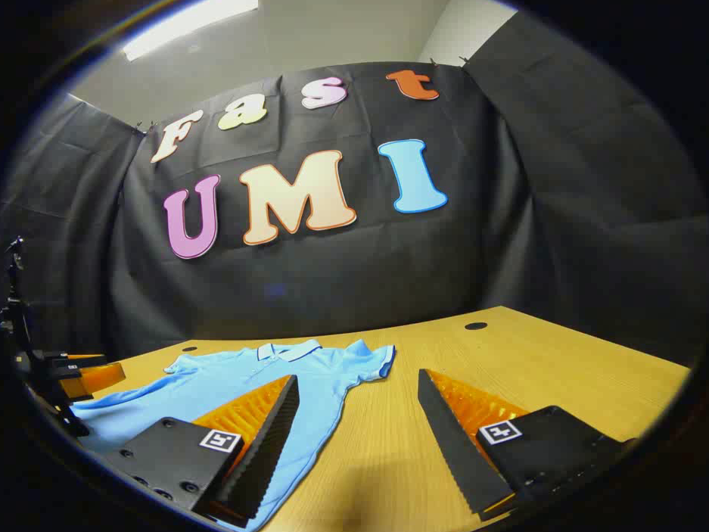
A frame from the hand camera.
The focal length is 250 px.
Prompt: Depth estimate for the surface at (208, 247), please. I need it in millimeters.
Response: 687

Prompt: distance from camera to the surface at (549, 274)? I need it in millimeters.
Response: 638

Prompt: Work out how far the surface at (192, 138) is from the camera's viewpoint. I need it in millimeters.
Response: 738

Prompt: Is the surface at (342, 245) at less than 1000 millimetres from the camera? Return a boolean.
Response: true

Prompt: What's the camera depth reading for the surface at (268, 119)? I need it in millimeters.
Response: 747

